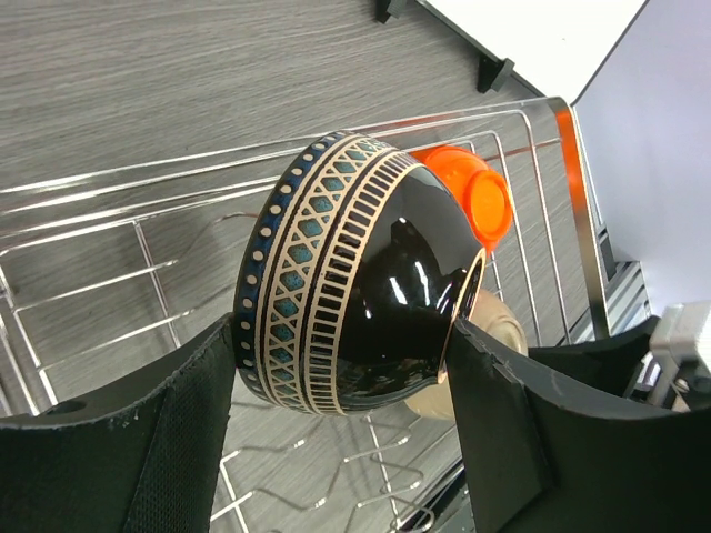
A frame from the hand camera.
depth to pixel (462, 124) (inches): 17.3
pixel (471, 101) camera distance (inches): 17.6
far object pixel (518, 143) vs pixel (81, 335): pixel (518, 143)
pixel (309, 445) z distance from camera (inches): 12.8
pixel (33, 259) or pixel (167, 290) farther away: pixel (167, 290)
pixel (167, 290) / pixel (81, 335) distance (inches): 2.0
Euclidean distance pixel (309, 445) to pixel (462, 124) (inches): 13.1
pixel (518, 143) distance from pixel (33, 259) (inches): 18.5
